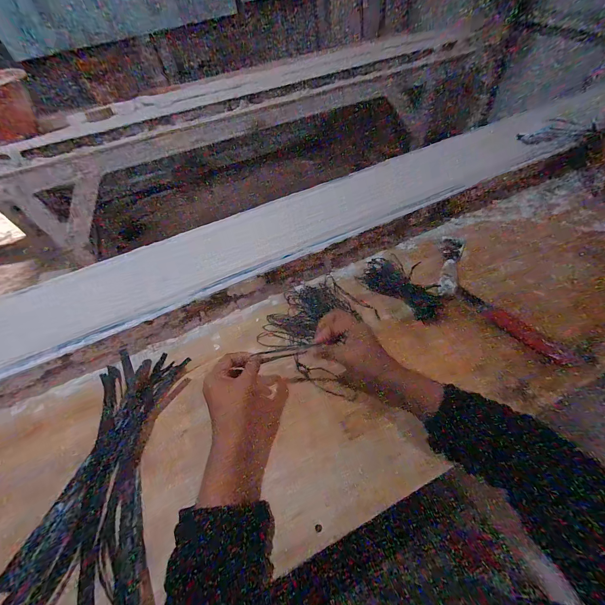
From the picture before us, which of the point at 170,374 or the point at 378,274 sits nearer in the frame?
the point at 170,374

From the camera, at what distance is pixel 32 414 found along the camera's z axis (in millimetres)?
456

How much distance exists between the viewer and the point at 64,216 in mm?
1136

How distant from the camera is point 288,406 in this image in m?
0.417

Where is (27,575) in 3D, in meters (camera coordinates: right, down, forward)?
(-0.298, 0.297, 0.307)

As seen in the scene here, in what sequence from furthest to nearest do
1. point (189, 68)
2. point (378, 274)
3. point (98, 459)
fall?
point (189, 68) → point (378, 274) → point (98, 459)

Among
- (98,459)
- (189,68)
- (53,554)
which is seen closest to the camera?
(53,554)

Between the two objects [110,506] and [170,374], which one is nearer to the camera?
[110,506]

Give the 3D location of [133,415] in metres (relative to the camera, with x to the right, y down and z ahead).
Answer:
(-0.248, 0.167, 0.417)

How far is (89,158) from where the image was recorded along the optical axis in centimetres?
102.4

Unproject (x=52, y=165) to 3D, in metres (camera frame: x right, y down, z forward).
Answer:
(-0.895, -0.490, 1.025)

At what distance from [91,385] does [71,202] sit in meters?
0.989

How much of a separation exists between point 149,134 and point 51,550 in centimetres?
117.0

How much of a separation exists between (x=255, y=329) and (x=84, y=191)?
1.083m

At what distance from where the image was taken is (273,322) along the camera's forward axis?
503 millimetres

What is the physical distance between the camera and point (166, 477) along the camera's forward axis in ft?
1.229

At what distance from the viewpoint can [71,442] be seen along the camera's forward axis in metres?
0.466

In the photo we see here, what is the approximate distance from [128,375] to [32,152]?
1.066 m

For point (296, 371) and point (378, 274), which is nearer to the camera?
point (296, 371)

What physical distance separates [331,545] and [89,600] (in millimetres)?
266

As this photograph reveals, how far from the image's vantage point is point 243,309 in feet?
1.717

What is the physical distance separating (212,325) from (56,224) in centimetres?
111.1

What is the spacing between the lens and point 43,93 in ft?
3.018
